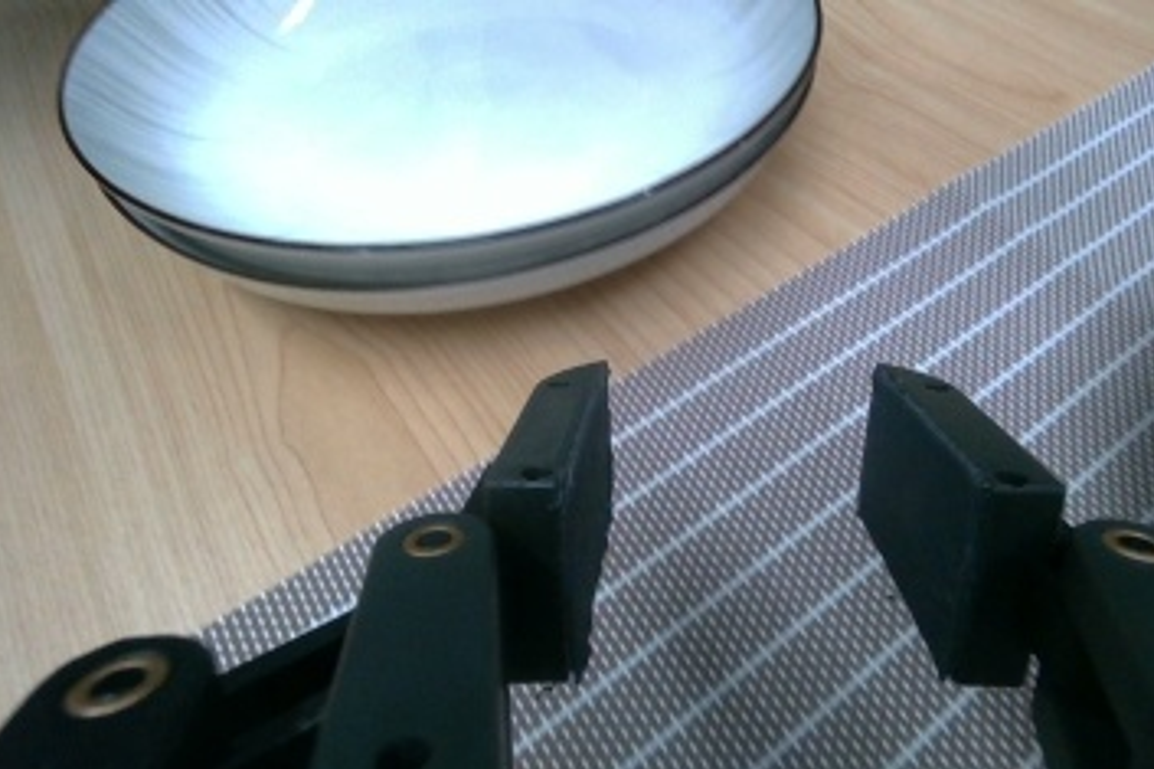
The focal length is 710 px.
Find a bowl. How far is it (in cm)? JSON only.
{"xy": [413, 155], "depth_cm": 19.1}
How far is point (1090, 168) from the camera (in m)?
0.197
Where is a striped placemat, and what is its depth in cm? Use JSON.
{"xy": [1018, 289], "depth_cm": 17.1}
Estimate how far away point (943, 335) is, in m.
0.163
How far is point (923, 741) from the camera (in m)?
0.114
